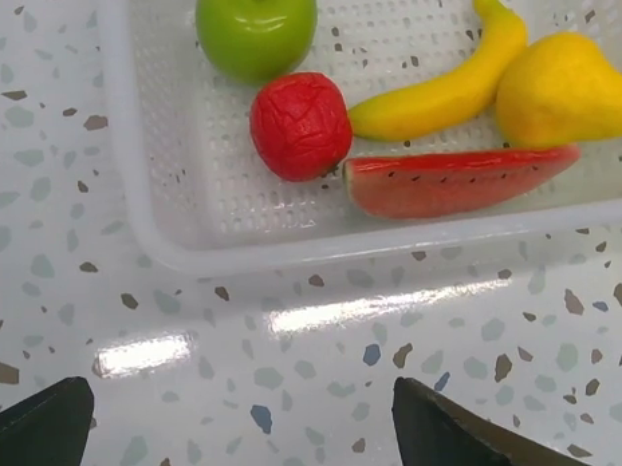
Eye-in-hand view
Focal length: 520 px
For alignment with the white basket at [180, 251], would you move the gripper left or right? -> Left.
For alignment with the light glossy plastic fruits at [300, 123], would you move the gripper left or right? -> Right.
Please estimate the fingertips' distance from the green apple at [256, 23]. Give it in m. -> 0.262 m.
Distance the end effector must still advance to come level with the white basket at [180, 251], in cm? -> 11.8 cm.
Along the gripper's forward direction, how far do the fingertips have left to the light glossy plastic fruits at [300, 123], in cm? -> 21.2 cm.
